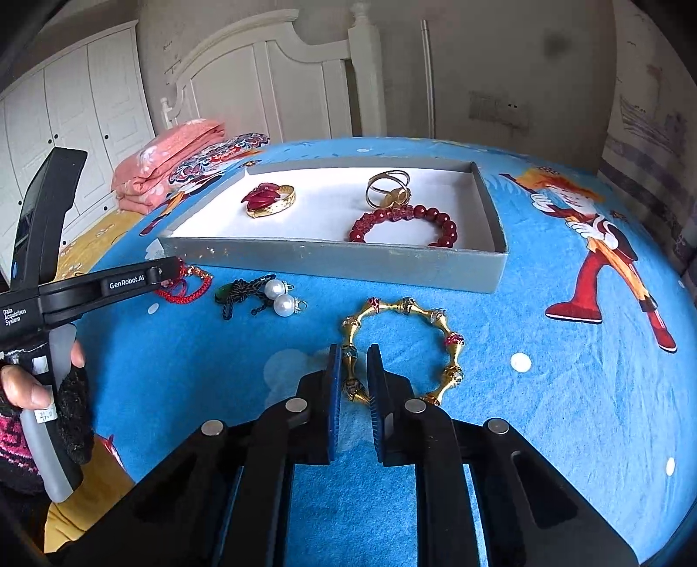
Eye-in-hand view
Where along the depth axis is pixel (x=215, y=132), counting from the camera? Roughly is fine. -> 103 centimetres
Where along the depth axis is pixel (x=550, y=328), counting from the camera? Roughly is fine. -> 13 centimetres
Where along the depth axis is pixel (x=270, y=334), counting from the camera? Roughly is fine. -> 16 centimetres
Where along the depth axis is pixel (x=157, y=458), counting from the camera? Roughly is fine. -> 10 centimetres
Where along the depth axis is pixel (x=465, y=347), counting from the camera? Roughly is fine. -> 13 centimetres
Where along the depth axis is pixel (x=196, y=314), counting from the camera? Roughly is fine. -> 18 centimetres
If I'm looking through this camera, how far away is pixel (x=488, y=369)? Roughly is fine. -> 12 centimetres
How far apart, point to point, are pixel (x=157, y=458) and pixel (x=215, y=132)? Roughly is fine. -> 138 centimetres
